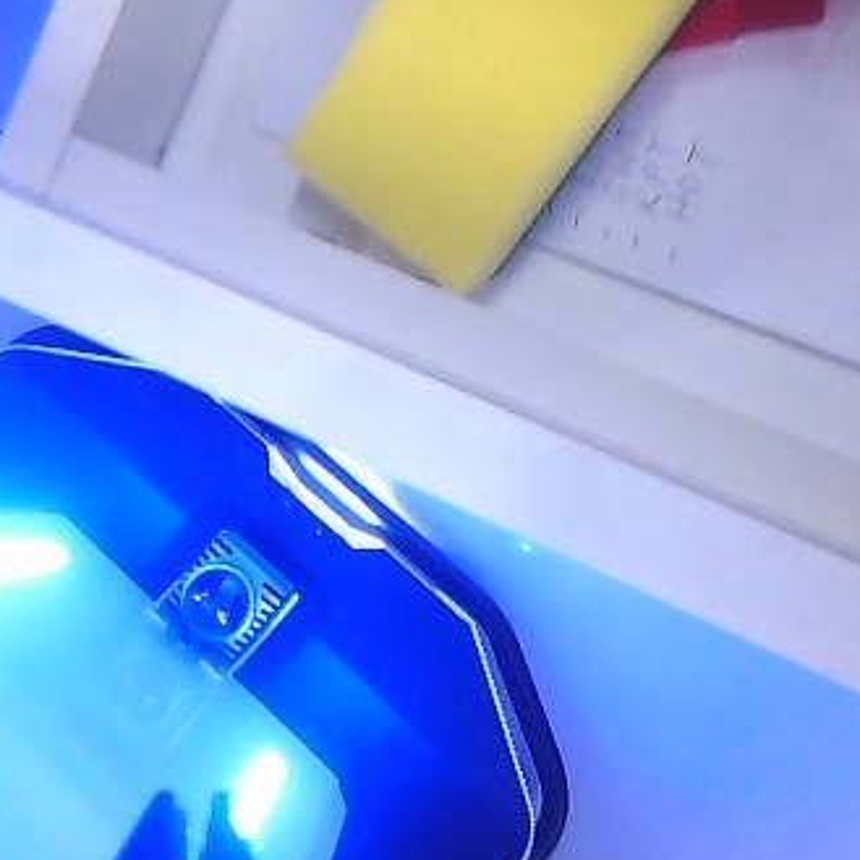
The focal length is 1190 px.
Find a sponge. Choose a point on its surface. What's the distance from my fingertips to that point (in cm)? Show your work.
Where the fingertips would meet: pixel (189, 809), depth ≈ 9.6 cm
Sponge: pixel (521, 16), depth ≈ 30.7 cm
Ahead = object depth - fingertip depth = 30.7 - 9.6 = 21.1 cm
Right of the fingertips ≈ 6.6 cm
Down from the fingertips ≈ -12.2 cm
Total distance = sqrt(ahead^2 + right^2 + down^2) = sqrt(21.1^2 + 6.6^2 + (-12.2)^2) = 25.3 cm
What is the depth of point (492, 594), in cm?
91.7
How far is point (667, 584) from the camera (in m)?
0.207
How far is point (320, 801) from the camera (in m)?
0.781
